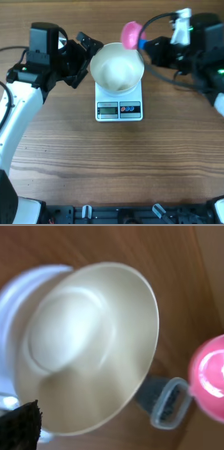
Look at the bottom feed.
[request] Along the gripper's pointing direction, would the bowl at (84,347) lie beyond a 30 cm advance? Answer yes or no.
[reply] no
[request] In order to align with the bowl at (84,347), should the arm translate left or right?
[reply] left
